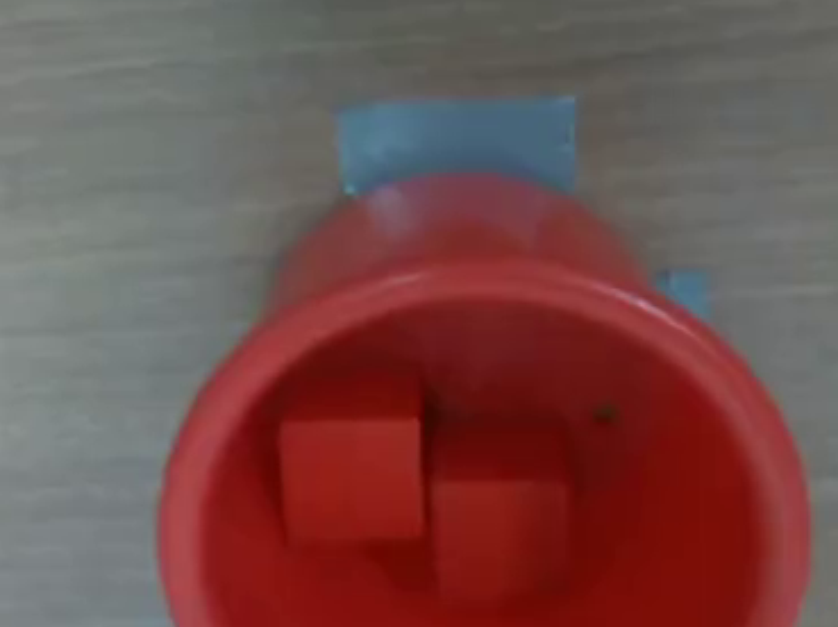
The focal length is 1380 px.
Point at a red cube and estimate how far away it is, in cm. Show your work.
Location: (348, 425)
Edges: (352, 371), (352, 541)
Apparent size = 541 − 371 = 170 px
True size ≈ 3.2 cm
Depth = focal length × true size ÷ apparent size = 1380 × 3.2 ÷ 170 = 26.0 cm
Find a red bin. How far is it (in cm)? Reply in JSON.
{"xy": [480, 280], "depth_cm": 19.0}
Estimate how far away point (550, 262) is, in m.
0.193
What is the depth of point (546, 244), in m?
0.208
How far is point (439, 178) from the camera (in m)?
0.254
